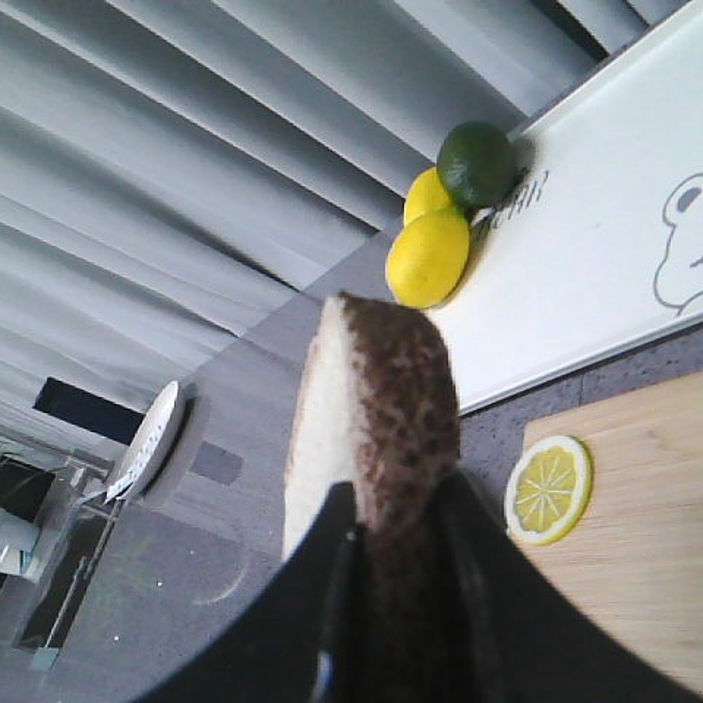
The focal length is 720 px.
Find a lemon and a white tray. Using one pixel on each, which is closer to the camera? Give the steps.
Lemon: pixel (548, 491), depth ≈ 37.0 cm
White tray: pixel (588, 270), depth ≈ 46.5 cm
Compare the depths: 37.0 < 46.5
Closer to the camera: lemon
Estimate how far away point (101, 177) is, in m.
0.93
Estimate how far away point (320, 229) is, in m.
0.88
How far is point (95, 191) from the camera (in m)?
0.94
